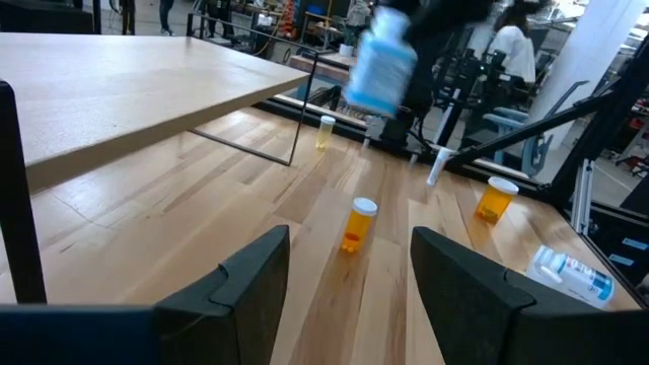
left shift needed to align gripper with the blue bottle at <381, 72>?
No.
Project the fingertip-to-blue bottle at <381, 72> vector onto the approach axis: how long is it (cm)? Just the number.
23.4
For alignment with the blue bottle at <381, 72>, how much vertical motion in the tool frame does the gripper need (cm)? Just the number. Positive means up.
5.0
